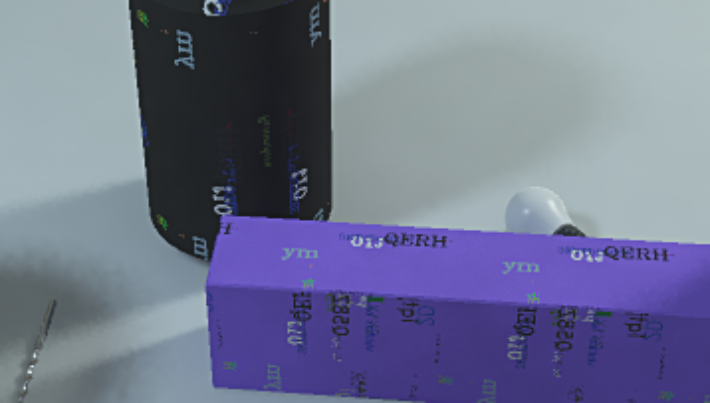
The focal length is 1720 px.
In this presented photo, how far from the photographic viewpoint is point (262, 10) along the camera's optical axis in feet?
1.917

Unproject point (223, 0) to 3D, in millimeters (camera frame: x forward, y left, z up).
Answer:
(582, 45, 68)

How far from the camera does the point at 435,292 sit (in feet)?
1.885

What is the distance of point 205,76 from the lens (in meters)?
0.599

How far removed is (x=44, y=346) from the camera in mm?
627

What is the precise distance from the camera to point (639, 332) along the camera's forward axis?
573mm

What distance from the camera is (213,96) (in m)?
0.604

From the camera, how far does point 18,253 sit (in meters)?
0.667

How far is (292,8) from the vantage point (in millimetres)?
591

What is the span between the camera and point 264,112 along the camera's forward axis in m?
0.611
